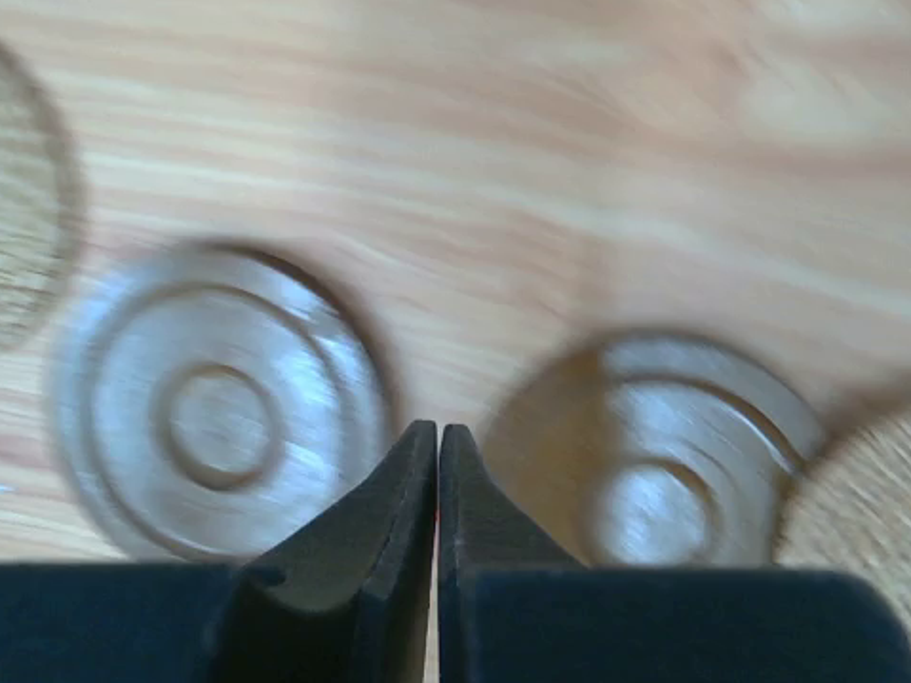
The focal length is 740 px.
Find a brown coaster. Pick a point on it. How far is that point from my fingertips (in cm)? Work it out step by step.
Where the fingertips would meet: pixel (438, 442), depth: about 14.9 cm
Brown coaster: pixel (651, 449), depth: about 20.7 cm
Forward = object depth - fingertip depth = 20.7 - 14.9 = 5.8 cm
Right of the fingertips: about 5.7 cm
Down from the fingertips: about 1.0 cm
Distance = sqrt(forward^2 + right^2 + down^2) = sqrt(5.8^2 + 5.7^2 + 1.0^2) = 8.2 cm
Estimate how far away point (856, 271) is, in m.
0.195
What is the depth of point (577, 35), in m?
0.194
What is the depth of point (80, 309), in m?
0.233
